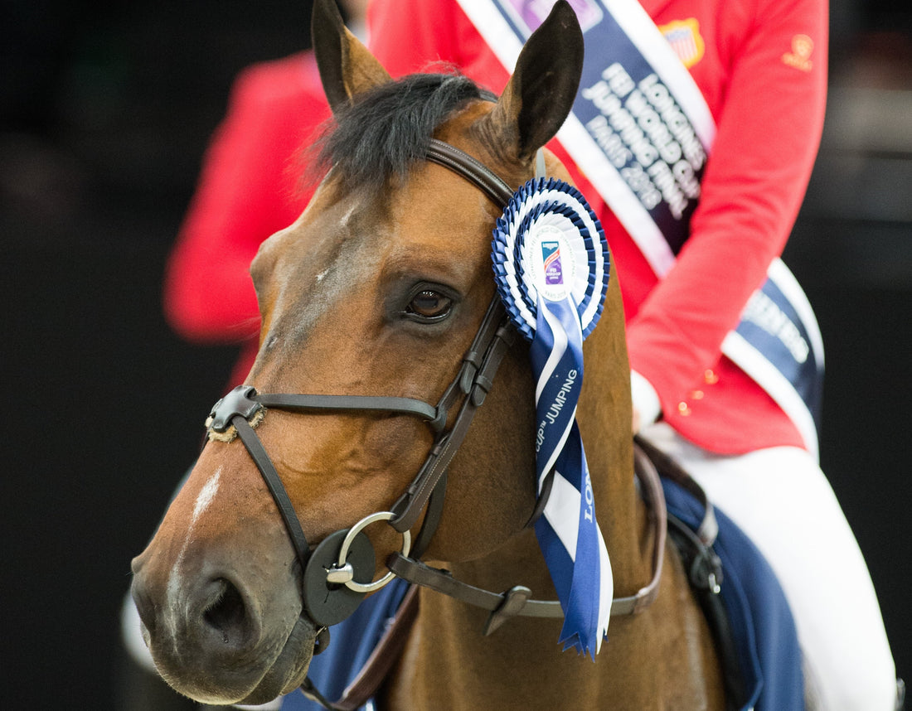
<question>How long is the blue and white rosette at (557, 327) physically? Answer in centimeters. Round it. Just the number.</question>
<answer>43</answer>
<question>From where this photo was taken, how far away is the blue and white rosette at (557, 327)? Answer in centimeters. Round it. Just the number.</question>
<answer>132</answer>
